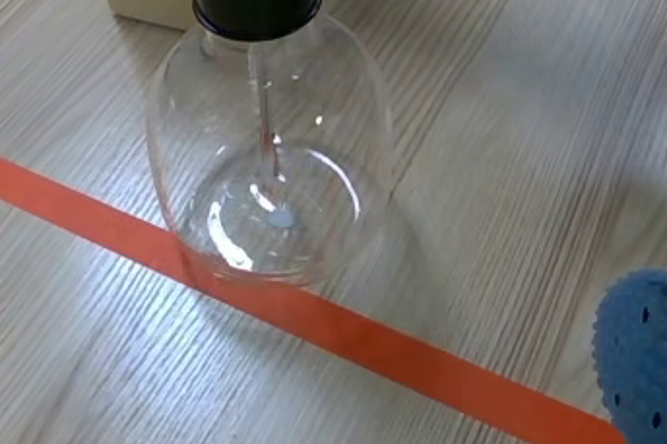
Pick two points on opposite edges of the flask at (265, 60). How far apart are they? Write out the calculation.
Actual size ≈ 7.3 cm
Endpoints: (165, 60), (371, 60)
Apparent size = 371 - 165 = 206 px
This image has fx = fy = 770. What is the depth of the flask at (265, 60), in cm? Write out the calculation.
Distance = focal length × actual size / apparent size = 770 × 7.3 / 206 = 27.3 cm
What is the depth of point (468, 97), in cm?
35.6
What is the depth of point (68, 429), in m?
0.29
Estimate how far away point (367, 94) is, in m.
0.27
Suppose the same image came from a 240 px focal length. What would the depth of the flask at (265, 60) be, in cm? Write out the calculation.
Distance = focal length × actual size / apparent size = 240 × 7.3 / 206 = 8.5 cm
